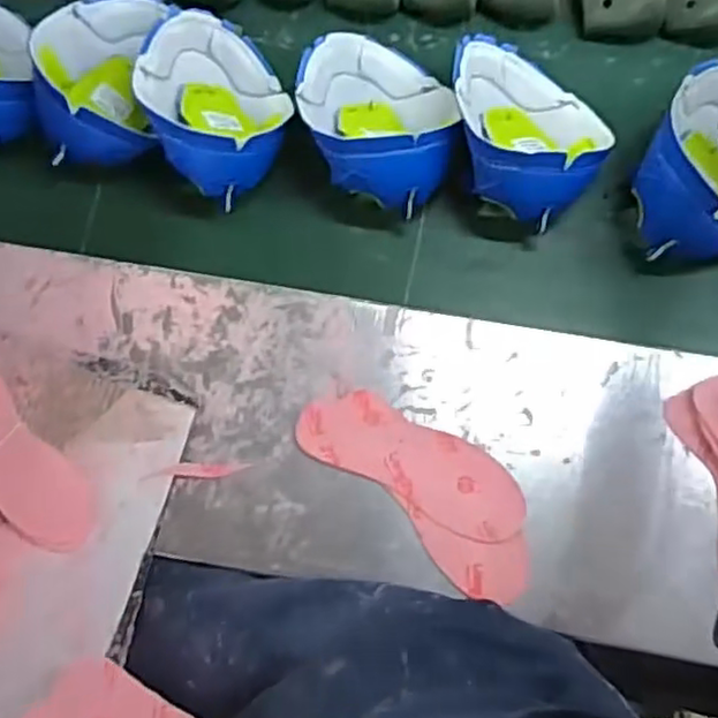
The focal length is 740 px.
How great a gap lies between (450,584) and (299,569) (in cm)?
12.1

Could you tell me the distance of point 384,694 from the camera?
1.573ft

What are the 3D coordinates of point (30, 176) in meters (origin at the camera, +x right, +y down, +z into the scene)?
(-0.310, -0.171, 0.687)

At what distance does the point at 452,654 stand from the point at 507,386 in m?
0.223

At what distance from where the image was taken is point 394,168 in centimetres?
60.7

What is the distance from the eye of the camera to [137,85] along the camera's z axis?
61.6 centimetres

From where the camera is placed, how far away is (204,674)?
0.568 m

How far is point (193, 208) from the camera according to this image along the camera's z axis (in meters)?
0.670

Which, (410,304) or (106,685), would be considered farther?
(410,304)

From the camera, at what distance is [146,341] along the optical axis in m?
0.631

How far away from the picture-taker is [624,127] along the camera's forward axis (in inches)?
26.73

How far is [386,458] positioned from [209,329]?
0.619 ft

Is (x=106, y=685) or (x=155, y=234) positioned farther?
(x=155, y=234)

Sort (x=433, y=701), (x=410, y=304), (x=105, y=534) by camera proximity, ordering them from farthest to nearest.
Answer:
1. (x=410, y=304)
2. (x=105, y=534)
3. (x=433, y=701)

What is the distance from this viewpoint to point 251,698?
53.3cm

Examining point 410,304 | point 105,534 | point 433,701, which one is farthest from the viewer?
point 410,304

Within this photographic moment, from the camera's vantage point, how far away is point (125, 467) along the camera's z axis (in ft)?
1.967

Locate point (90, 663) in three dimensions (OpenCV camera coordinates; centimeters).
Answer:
(-19.8, 22.5, 52.4)

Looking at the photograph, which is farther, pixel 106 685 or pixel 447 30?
pixel 447 30

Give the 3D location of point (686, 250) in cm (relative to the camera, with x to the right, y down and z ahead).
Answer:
(26.3, -8.6, 61.5)

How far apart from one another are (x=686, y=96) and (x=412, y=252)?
250 mm

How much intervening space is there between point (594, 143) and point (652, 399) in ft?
0.727

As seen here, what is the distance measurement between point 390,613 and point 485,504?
0.410 ft
